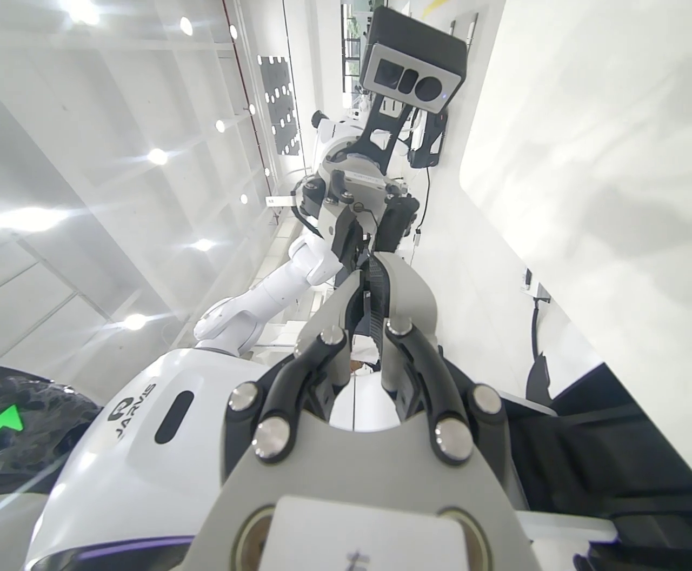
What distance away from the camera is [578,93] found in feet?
0.94

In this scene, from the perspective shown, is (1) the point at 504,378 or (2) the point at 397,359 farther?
(1) the point at 504,378

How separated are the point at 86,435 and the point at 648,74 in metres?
0.77

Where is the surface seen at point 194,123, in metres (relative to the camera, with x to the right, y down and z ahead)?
(-3.502, -2.923, 4.909)

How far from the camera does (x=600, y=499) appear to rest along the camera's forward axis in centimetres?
47.1

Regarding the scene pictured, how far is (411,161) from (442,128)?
0.46m

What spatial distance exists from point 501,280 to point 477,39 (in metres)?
1.97

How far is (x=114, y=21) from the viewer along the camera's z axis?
3.61 metres

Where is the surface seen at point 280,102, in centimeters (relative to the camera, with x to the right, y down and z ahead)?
(-223.9, -425.9, 624.2)

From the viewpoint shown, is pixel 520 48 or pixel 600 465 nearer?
pixel 520 48

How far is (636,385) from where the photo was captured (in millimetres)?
217

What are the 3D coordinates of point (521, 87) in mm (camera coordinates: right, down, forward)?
(250, -289, 390)

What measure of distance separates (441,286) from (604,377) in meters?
2.08

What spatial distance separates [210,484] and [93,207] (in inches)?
205.77

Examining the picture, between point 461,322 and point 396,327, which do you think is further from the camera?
point 461,322

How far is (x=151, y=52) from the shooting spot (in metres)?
4.13

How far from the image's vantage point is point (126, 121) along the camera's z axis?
12.795 feet

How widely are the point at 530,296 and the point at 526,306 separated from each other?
63 millimetres

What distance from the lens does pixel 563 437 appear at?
0.55 m

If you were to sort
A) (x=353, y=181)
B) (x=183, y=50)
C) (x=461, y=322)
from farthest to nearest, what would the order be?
(x=183, y=50) → (x=461, y=322) → (x=353, y=181)

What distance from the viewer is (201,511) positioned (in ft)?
0.98

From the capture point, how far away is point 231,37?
552.6cm

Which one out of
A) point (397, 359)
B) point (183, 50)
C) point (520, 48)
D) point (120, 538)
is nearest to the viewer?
point (397, 359)
